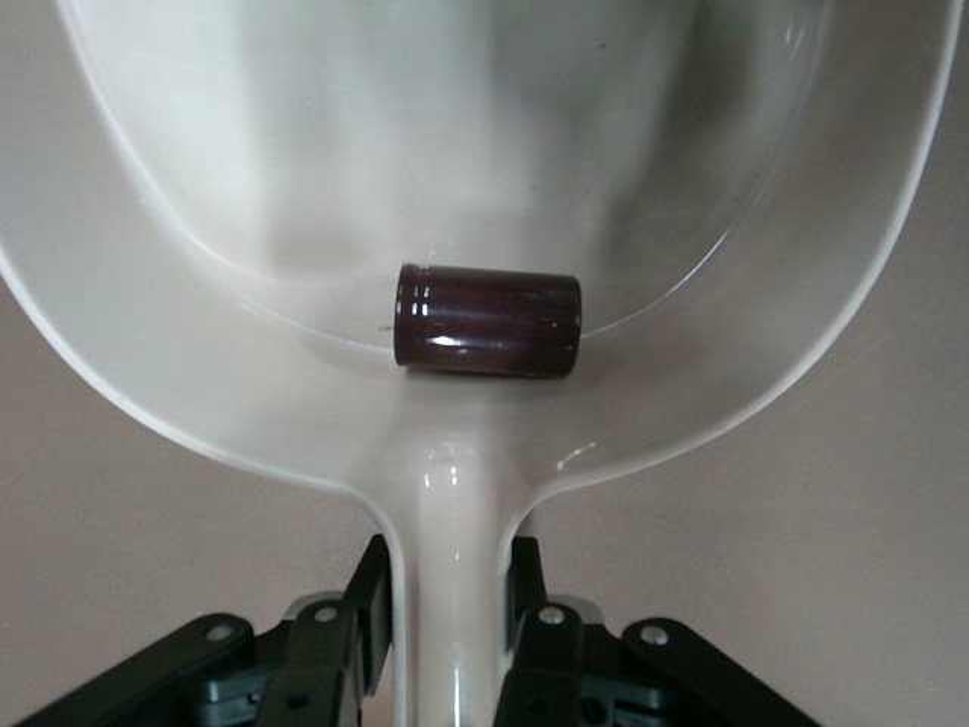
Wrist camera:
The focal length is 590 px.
The dark stubby cylinder at (465, 318) sits 0.155 m from the camera.
In reality, the dark stubby cylinder at (465, 318) is 0.028 m wide.
Measured end to end, the dark stubby cylinder at (465, 318) is approximately 0.049 m.
